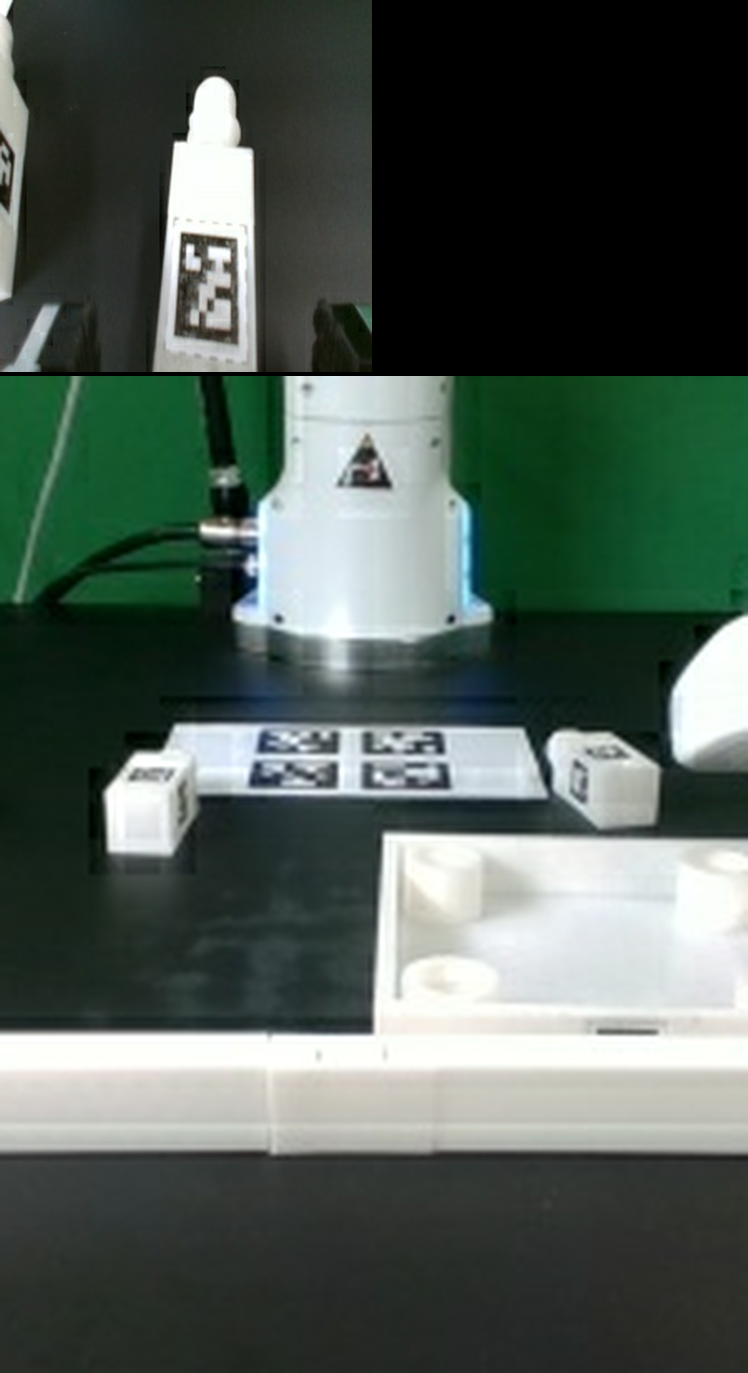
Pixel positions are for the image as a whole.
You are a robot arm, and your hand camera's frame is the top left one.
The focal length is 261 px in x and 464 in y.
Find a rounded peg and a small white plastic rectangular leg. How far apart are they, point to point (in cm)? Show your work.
Rounded peg: at (213, 108), depth ≈ 11.5 cm
Small white plastic rectangular leg: at (208, 233), depth ≈ 9.0 cm
Gap in the image plane ≈ 2.8 cm
Depth gap = 11.5 − 9.0 = 2.5 cm
Distance = √(gap in the image plane² + depth gap²) = √(2.8² + 2.5²) = 3.8 cm
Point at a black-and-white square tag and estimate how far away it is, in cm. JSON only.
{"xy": [208, 286], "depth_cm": 8.5}
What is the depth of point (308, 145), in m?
0.137
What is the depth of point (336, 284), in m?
0.115
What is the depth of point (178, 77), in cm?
15.4
